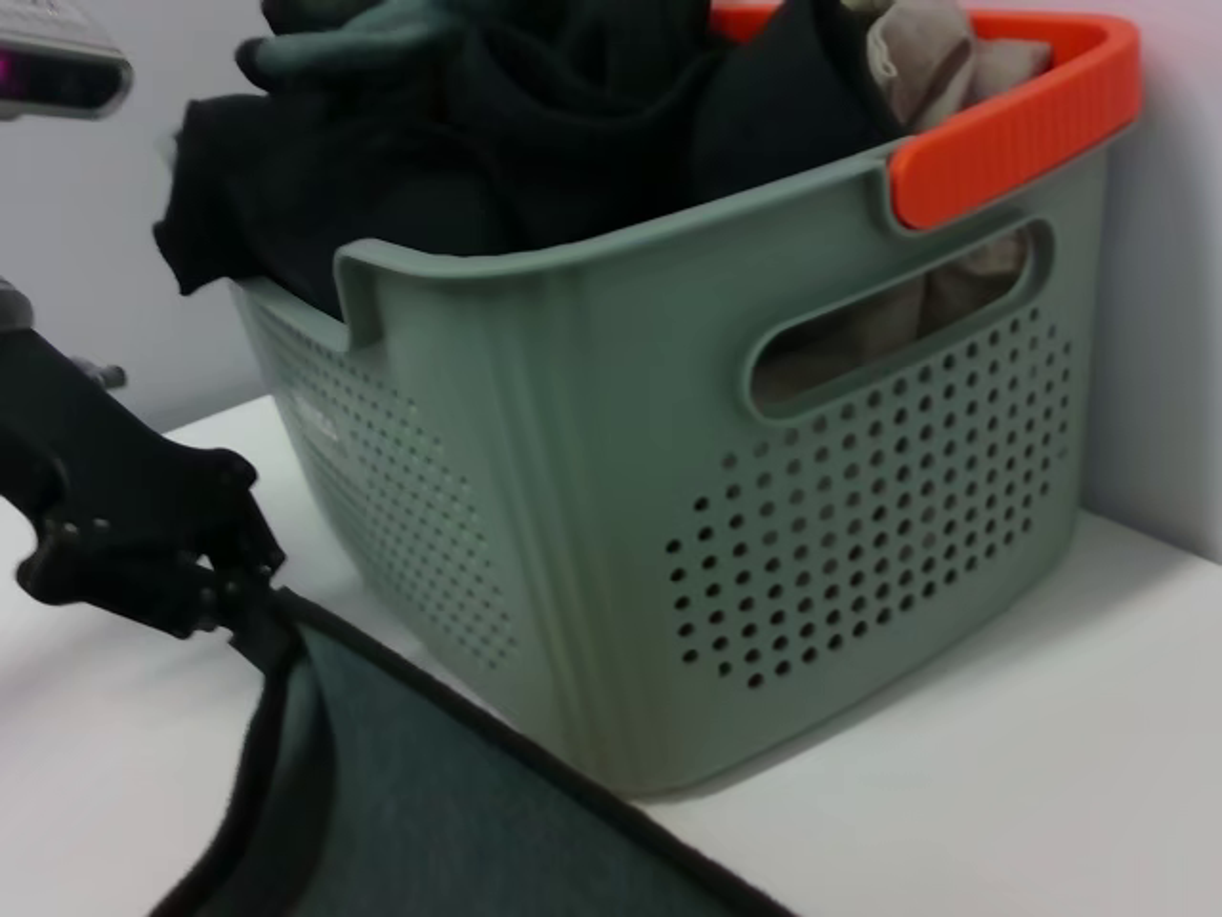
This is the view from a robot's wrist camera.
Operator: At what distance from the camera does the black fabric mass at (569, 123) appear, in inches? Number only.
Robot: 14.0
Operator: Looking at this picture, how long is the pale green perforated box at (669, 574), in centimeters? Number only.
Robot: 29.6
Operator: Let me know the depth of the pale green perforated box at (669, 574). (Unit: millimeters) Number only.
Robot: 332
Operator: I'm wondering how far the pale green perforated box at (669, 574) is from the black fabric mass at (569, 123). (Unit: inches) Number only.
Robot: 5.6
